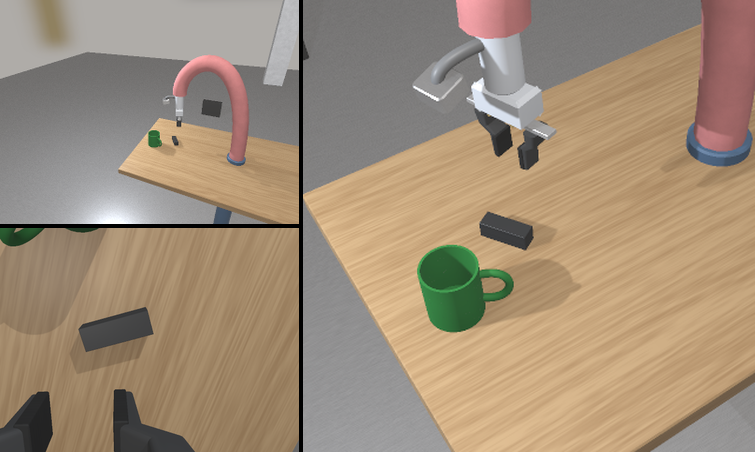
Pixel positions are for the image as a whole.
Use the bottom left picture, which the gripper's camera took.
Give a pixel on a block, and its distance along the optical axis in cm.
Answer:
(115,329), 22.9 cm

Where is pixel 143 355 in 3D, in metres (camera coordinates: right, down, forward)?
(-0.007, 0.016, 0.263)

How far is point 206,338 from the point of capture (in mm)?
264

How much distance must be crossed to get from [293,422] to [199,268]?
20.1cm

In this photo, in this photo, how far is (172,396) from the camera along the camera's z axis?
278 millimetres

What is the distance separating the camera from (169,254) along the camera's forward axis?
0.787ft

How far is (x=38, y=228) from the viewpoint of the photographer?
0.20 meters

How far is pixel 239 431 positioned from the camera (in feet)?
0.97

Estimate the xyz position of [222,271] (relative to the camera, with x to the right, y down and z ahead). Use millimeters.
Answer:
(68, -65, 248)

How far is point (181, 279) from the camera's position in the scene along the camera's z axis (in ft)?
0.81

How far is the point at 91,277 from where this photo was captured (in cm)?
23.9

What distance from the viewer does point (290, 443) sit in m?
0.31
